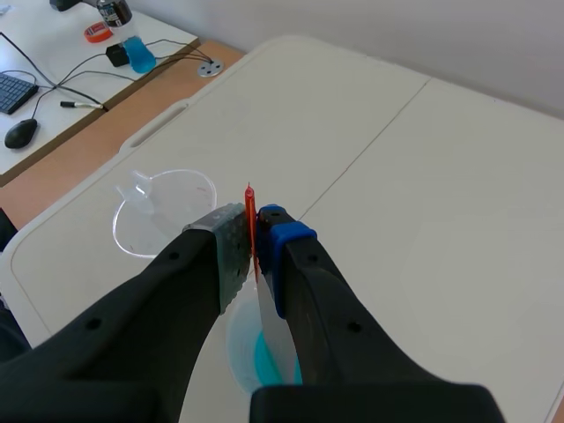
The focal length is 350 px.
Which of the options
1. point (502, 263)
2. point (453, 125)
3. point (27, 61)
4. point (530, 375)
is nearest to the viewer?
point (530, 375)

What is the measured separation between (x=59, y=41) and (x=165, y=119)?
941 millimetres

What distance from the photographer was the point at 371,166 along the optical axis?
392mm

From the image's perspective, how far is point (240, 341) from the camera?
24.1 centimetres

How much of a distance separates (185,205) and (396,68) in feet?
1.128

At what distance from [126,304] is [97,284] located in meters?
0.343

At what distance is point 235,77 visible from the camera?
522mm

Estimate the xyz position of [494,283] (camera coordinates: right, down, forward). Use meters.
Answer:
(0.183, 0.065, 0.300)

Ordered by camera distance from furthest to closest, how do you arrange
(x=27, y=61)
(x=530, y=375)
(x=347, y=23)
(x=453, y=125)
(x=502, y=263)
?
(x=27, y=61), (x=347, y=23), (x=453, y=125), (x=502, y=263), (x=530, y=375)

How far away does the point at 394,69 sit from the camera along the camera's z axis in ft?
1.559

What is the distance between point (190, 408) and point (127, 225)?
0.216 m

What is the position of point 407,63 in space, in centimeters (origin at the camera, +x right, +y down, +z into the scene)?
(22.2, -26.8, 63.0)

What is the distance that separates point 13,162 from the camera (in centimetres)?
82.2

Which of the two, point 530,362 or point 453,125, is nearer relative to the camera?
point 530,362

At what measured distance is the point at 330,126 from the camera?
436 millimetres

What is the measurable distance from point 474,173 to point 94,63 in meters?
1.079

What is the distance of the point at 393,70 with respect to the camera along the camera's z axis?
0.474 metres

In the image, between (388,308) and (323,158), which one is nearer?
(388,308)

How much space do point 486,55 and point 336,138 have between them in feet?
1.006

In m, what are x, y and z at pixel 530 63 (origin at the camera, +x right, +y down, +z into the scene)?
(0.352, -0.211, 0.492)

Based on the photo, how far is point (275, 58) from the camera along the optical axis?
533 millimetres

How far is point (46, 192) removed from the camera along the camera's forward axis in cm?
77.1

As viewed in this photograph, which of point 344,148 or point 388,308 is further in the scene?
point 344,148
